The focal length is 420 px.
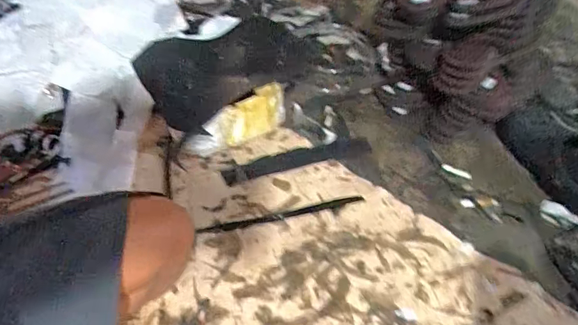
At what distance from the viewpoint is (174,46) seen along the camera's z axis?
0.63 metres

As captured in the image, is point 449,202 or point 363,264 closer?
point 363,264

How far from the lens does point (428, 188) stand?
64.5 cm

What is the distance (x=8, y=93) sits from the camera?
2.522 ft

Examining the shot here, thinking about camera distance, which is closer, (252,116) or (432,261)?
(432,261)

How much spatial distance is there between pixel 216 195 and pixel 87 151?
0.24m

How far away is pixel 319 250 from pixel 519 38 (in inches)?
17.47

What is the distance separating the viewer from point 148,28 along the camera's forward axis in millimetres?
820

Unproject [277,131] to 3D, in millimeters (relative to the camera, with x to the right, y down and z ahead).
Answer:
(-20, -53, 708)

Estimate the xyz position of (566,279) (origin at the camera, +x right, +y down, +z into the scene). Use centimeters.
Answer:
(36.9, 15.5, 55.5)

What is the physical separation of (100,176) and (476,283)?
57.8 cm

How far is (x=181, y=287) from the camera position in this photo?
548mm

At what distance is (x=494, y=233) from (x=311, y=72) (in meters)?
0.45

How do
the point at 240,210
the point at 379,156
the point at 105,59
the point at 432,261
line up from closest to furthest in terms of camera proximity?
the point at 432,261, the point at 240,210, the point at 379,156, the point at 105,59

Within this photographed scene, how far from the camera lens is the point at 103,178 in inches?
26.45

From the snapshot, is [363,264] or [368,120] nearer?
[363,264]

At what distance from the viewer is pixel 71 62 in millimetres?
799

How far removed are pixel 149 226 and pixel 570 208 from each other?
1.905 feet

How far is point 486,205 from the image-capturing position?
2.051ft

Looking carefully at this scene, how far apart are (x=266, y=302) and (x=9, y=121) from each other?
1.842 ft

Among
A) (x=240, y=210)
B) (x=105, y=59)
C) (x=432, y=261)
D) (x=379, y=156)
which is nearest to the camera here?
(x=432, y=261)

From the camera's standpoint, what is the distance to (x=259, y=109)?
656mm

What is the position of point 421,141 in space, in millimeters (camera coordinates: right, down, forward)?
(222, -35, 701)
